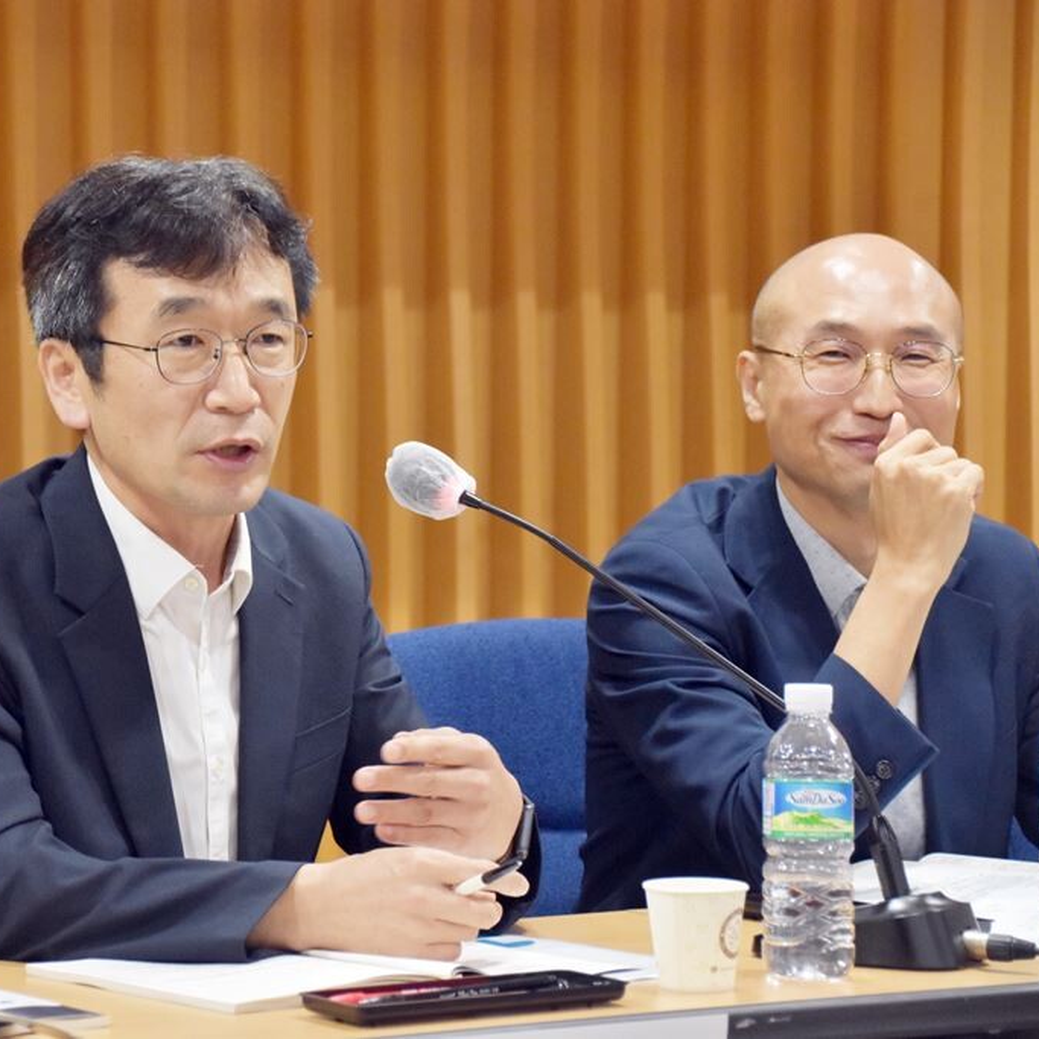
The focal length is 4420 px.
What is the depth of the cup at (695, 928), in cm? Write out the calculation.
Edge pixels: (695, 877), (695, 993)
Real span ≈ 7.9 cm
Span in pixels = 993 - 877 = 116 px
Depth = focal length · real span / span in pixels = 4420 · 7.9 / 116 = 301.0 cm
